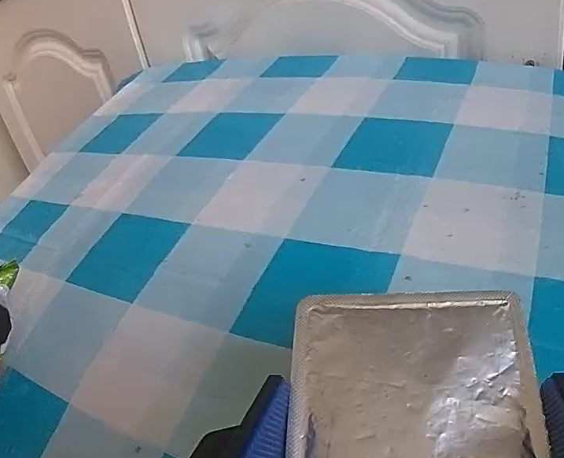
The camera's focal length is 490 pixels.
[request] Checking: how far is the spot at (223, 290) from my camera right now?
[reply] About 21.3 centimeters
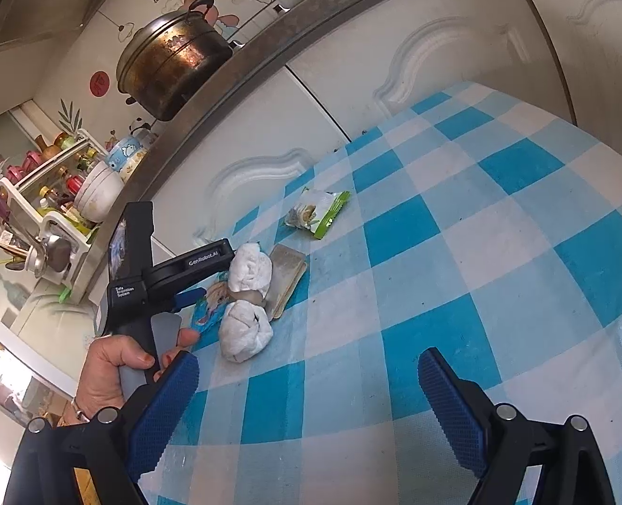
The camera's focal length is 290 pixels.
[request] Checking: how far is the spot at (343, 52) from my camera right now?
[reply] About 33.3 centimeters
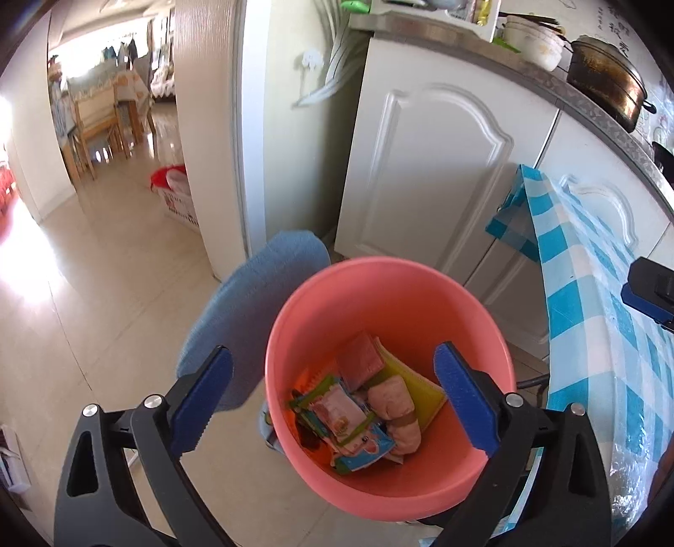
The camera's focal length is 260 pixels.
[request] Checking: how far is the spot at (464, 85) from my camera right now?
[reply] About 34.3 centimeters
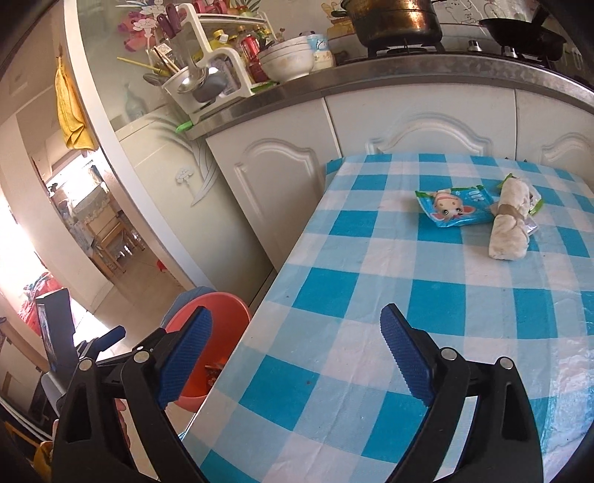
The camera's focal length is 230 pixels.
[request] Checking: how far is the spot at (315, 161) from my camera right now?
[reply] About 53.2 centimeters
